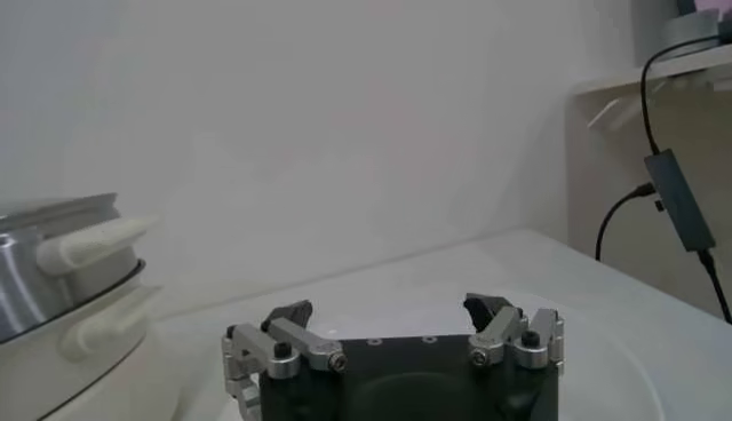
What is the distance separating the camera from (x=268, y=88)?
0.58 metres

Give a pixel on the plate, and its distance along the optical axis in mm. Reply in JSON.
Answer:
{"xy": [637, 368], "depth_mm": 245}

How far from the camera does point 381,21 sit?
564 millimetres

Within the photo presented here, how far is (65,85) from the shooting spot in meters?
0.56

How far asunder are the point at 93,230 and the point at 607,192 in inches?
28.49

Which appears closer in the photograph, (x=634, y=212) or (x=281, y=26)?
(x=281, y=26)

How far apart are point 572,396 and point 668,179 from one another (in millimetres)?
316

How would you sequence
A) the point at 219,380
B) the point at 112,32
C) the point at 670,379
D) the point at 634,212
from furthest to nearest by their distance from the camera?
the point at 634,212, the point at 112,32, the point at 219,380, the point at 670,379

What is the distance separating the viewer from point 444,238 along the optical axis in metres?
0.65

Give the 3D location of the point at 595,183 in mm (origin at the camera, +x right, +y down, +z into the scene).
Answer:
(390, -59, 644)

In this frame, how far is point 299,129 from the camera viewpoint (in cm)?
59.2

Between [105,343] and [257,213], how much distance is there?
0.37 meters

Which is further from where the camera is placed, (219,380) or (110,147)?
(110,147)

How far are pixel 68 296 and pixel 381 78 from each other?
478mm

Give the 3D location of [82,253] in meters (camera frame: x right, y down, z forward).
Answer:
(-0.197, 0.025, 0.257)

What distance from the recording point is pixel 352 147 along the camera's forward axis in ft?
1.98

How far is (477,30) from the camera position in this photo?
0.57 metres

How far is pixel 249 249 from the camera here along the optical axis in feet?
2.08
